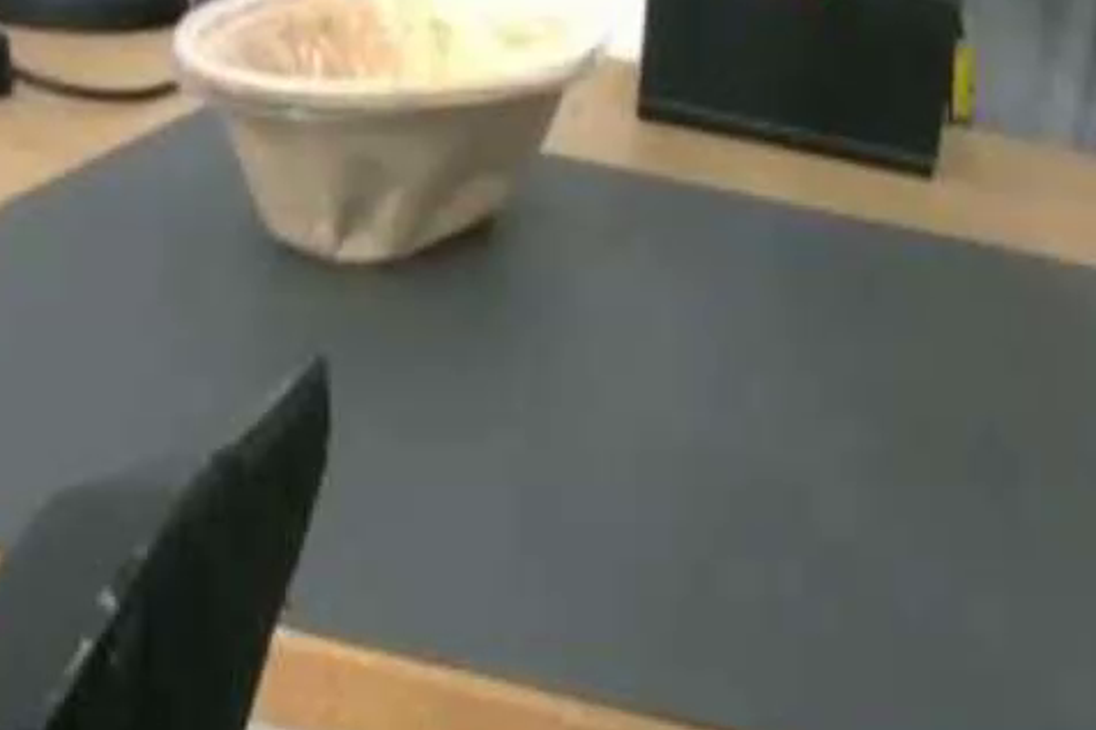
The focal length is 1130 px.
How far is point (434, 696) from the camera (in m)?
0.298
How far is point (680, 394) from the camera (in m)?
0.432
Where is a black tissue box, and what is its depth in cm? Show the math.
Pixel: (804, 47)
Endpoints: (648, 18), (954, 71)
Apparent span = sqrt((954 - 648)^2 + (71 - 18)^2) = 311 px
Physical span: about 19.5 cm
Depth = focal length * physical span / apparent span = 1130 * 19.5 / 311 = 70.9 cm
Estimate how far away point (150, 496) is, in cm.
9.9
